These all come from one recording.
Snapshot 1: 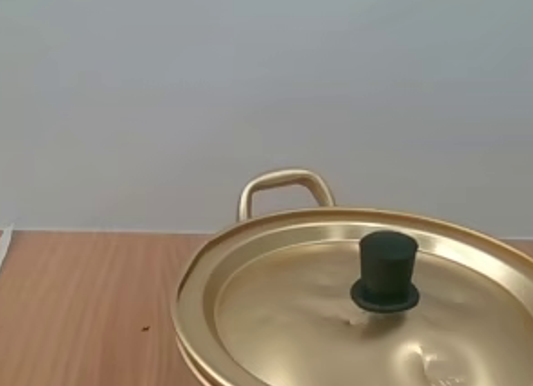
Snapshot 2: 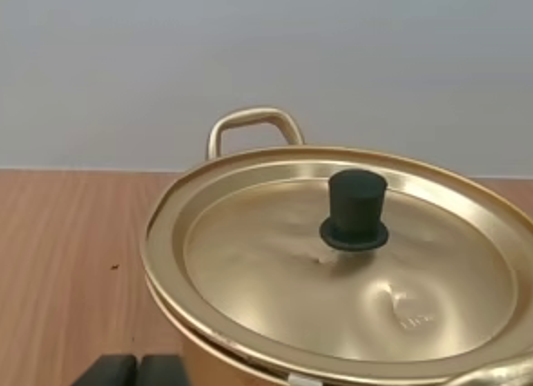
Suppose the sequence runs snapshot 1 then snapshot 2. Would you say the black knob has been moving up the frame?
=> yes
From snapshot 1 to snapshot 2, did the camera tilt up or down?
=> down
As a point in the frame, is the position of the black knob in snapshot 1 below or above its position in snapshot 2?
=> below
